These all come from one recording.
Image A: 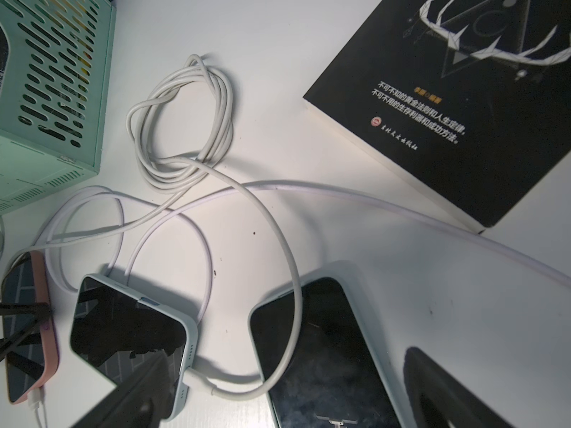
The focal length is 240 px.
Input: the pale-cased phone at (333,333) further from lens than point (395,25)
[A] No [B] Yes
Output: A
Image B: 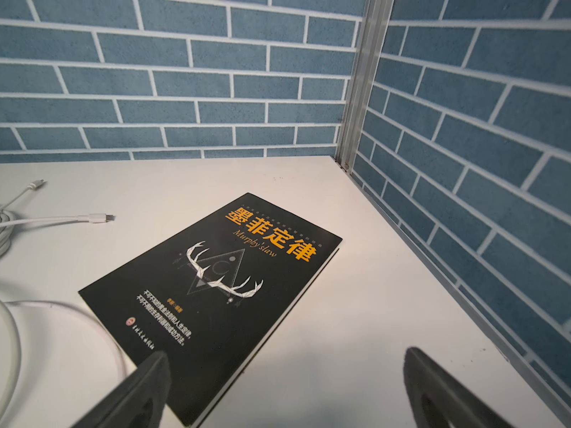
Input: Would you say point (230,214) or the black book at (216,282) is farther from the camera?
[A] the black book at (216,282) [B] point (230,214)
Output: B
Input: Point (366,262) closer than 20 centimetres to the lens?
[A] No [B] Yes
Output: A
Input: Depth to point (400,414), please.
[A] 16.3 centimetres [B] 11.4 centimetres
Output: A
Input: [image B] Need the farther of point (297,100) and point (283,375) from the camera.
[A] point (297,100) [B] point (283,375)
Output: A
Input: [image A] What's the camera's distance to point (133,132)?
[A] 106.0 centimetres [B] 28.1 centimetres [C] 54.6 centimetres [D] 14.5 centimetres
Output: B
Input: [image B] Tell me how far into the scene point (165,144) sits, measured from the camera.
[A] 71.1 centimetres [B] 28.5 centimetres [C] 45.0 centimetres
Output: C
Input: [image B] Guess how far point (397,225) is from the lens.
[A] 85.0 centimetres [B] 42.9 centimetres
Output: B
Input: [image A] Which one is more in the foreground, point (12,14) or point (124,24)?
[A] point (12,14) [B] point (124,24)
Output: A
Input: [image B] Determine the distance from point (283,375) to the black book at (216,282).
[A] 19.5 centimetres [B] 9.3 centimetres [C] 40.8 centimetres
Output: B
